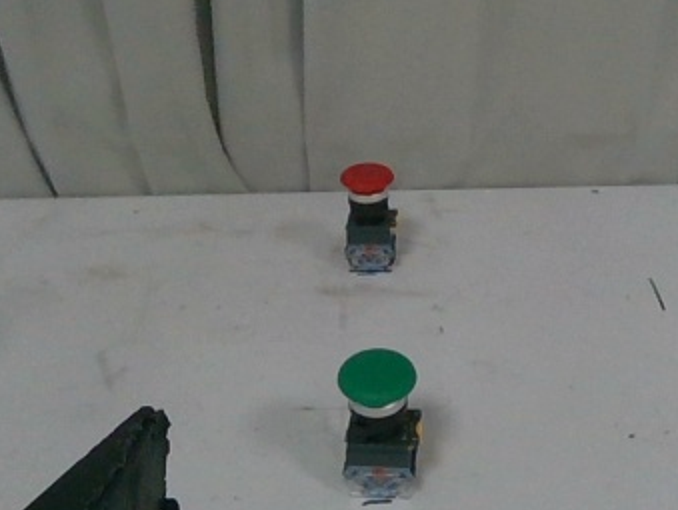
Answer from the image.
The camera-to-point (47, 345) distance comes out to 0.556 meters.
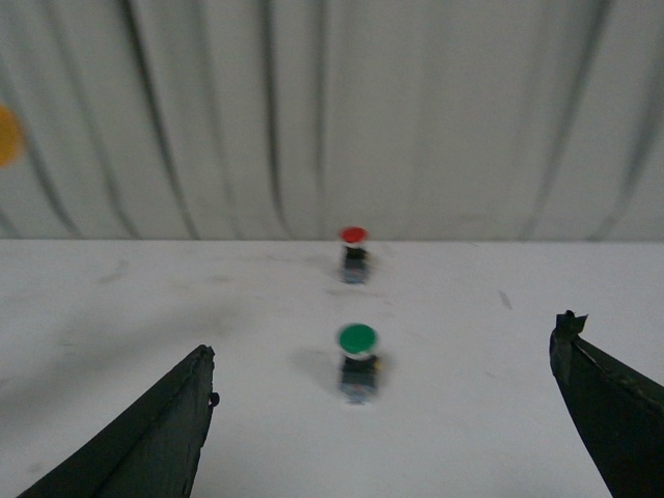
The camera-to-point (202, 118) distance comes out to 0.587 meters.
